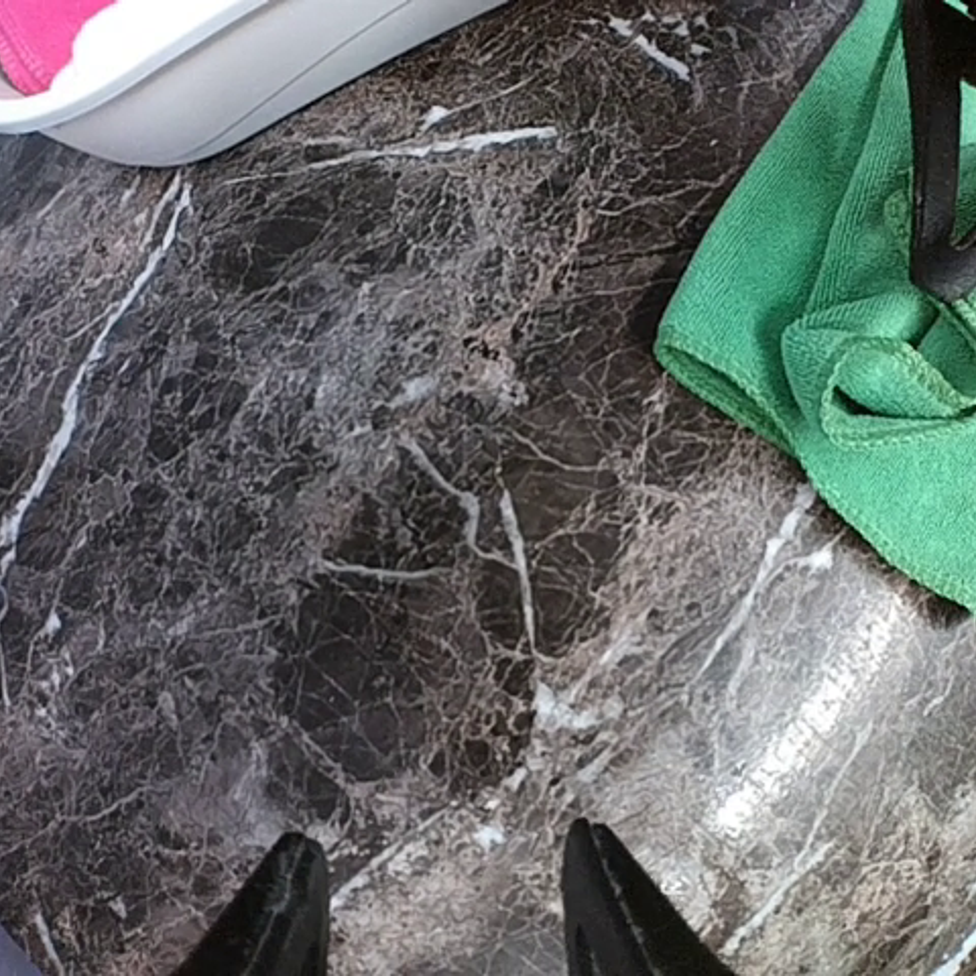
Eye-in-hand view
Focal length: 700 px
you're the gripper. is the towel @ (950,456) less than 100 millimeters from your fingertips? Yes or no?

no

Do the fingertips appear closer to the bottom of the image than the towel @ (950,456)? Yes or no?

yes

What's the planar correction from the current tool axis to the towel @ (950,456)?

right: 149 millimeters and up: 29 millimeters

